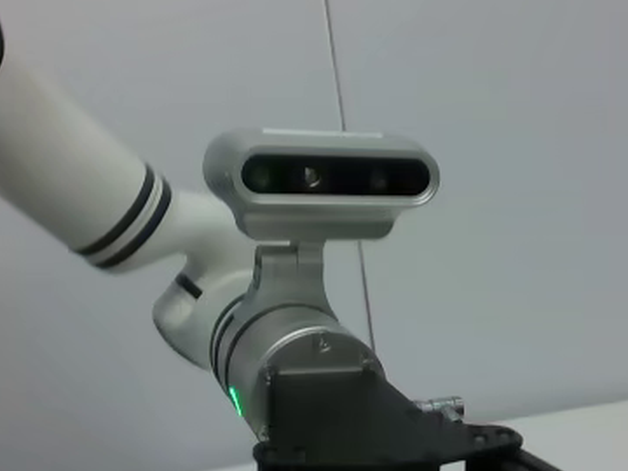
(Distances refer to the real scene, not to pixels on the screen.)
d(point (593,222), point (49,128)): 50.1 cm
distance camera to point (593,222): 87.8 cm
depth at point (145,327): 85.2 cm
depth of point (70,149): 54.6 cm
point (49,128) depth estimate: 53.9 cm
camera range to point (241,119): 84.5 cm
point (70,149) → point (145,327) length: 32.7 cm
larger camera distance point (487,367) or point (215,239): Point (487,367)
